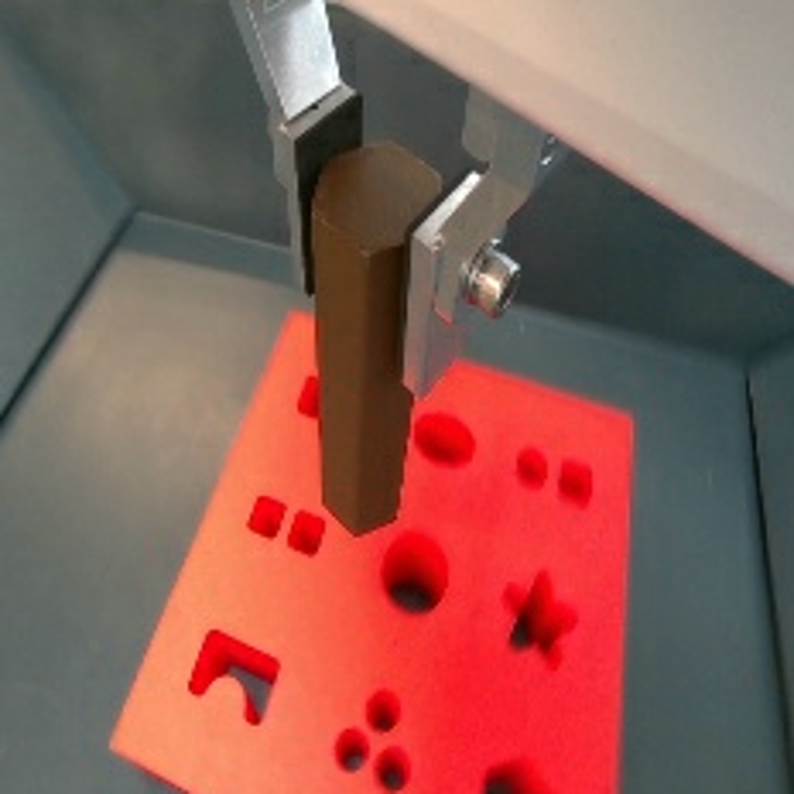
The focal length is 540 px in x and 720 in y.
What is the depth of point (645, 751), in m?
0.293
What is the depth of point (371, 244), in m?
0.115
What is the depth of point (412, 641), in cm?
27.3
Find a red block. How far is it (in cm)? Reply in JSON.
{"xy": [450, 679], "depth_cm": 26.4}
